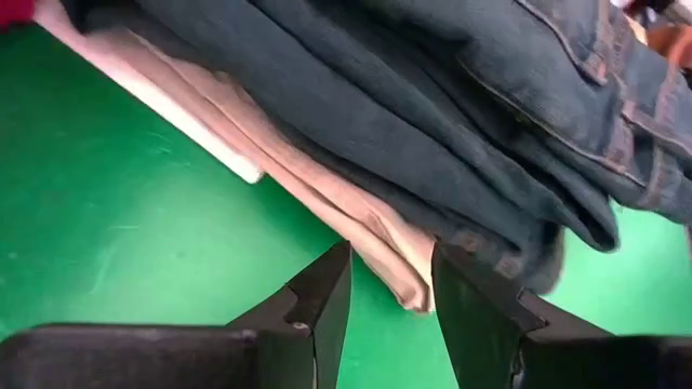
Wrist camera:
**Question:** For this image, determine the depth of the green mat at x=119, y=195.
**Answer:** 185 millimetres

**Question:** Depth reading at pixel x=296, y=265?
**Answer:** 204 millimetres

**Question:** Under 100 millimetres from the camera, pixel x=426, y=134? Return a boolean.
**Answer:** False

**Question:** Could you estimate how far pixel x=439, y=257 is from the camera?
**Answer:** 95 millimetres

